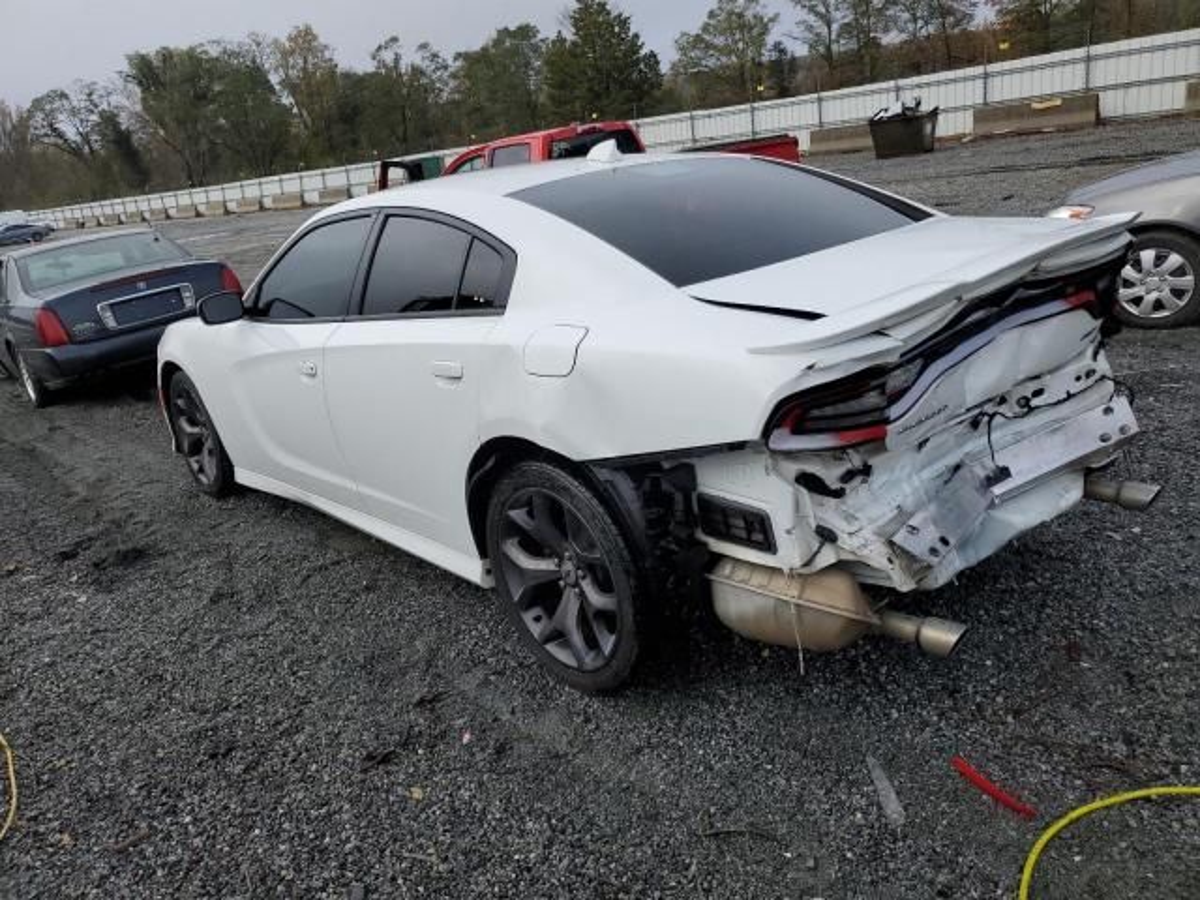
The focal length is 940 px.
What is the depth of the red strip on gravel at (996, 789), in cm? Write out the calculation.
Edges: (952, 759), (1032, 817)
Actual span ≈ 25.2 cm
Span in the image = √((1032 − 952)² + (817 − 759)²) = 99 px
Distance = focal length × actual span / span in the image = 940 × 25.2 / 99 = 239.3 cm
